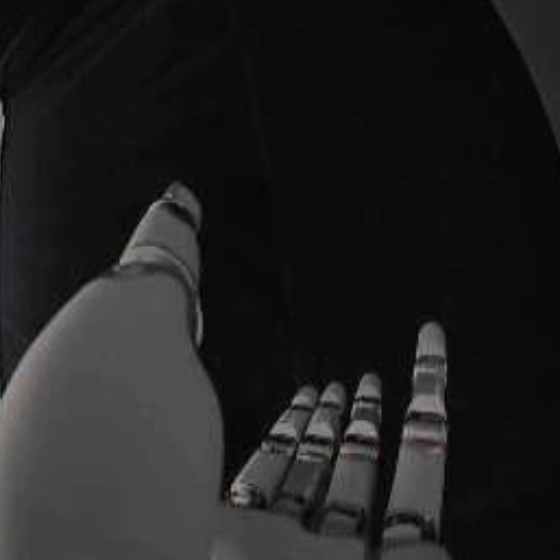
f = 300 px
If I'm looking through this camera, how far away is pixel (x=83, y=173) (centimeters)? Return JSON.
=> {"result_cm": 87.3}
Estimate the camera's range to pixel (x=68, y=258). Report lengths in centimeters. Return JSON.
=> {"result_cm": 86.6}
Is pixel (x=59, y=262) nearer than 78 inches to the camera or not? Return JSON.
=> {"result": true}
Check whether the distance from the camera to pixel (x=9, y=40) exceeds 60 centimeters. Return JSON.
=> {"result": true}
